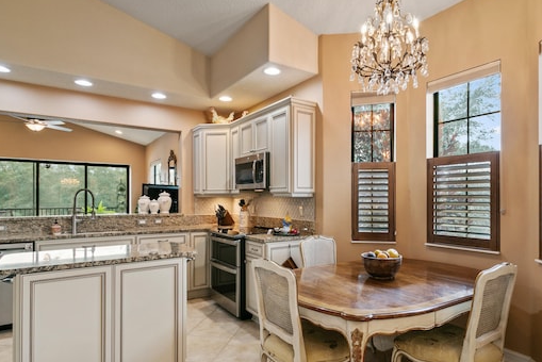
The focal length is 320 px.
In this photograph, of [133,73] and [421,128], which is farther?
[133,73]

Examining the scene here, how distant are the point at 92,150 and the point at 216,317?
4764mm

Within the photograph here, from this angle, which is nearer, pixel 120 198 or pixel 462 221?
pixel 462 221

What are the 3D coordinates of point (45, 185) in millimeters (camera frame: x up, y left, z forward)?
(-106, 4044, 6070)

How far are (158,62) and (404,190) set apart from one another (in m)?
3.46

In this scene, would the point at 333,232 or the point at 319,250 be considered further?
the point at 333,232

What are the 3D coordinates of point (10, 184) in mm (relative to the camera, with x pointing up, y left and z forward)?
(-80, 4245, 5558)

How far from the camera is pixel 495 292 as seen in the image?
1.68 m

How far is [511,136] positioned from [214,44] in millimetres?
3583

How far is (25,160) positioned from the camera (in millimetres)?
5715

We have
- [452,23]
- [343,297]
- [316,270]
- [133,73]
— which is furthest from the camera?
[133,73]

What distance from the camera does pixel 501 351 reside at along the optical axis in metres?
1.77

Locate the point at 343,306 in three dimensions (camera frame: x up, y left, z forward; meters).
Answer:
(-0.69, -0.40, 1.67)

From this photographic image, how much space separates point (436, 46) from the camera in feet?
10.1

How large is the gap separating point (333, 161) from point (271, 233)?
3.64 ft

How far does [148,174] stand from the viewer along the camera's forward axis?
6520 millimetres

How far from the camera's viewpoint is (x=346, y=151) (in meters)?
3.54

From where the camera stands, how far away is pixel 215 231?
13.9 ft

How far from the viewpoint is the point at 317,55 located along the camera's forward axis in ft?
12.1

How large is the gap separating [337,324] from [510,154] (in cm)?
207

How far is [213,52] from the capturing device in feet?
14.9

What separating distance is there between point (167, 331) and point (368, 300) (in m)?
1.50

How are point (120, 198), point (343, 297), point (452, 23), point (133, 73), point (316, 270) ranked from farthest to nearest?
1. point (120, 198)
2. point (133, 73)
3. point (452, 23)
4. point (316, 270)
5. point (343, 297)
